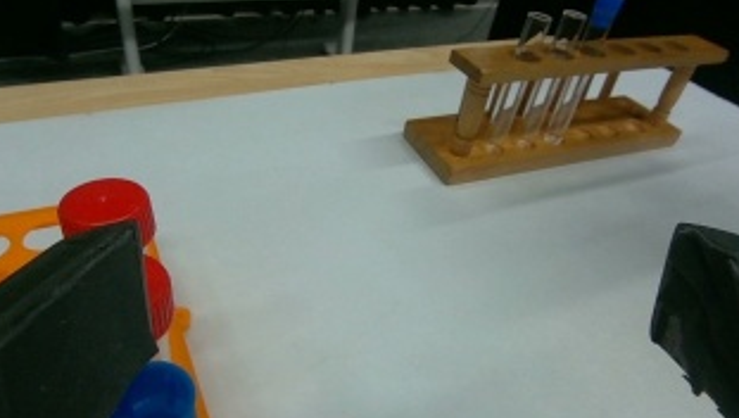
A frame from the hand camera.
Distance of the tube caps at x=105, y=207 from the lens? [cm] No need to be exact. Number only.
12

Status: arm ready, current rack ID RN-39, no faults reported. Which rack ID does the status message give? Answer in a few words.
Rack ID RN-39

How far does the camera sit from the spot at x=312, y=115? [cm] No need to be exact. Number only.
42

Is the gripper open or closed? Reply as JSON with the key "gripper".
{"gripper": "open"}

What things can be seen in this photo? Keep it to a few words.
Wooden rack, glass tubes, red and blue caps, orange rack, gripper fingers, table

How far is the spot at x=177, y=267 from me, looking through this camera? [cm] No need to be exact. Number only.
27

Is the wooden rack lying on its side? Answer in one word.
No

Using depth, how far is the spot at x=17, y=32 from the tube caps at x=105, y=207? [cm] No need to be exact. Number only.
177

